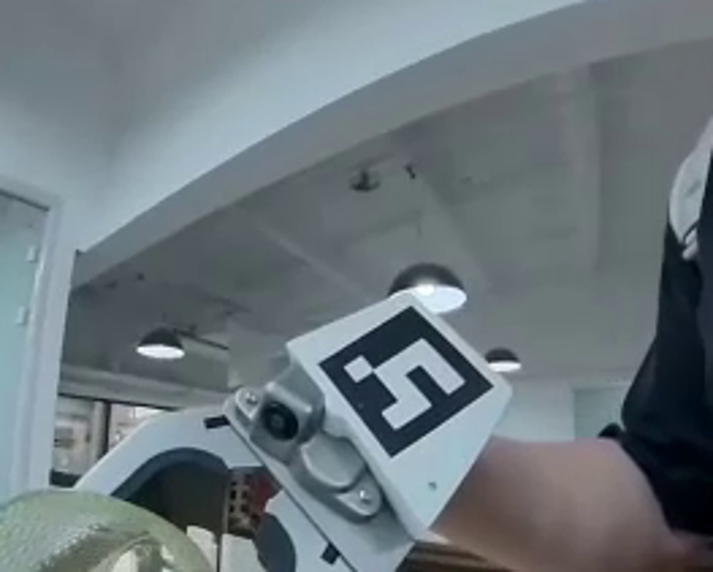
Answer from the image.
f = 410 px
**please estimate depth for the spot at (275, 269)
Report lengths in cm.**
419.5

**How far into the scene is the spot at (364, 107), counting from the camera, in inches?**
50.2

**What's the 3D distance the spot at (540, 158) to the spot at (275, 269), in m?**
2.530

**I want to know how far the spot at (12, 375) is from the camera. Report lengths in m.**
1.405

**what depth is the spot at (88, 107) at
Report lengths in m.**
2.045

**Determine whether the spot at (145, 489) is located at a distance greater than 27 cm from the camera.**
No

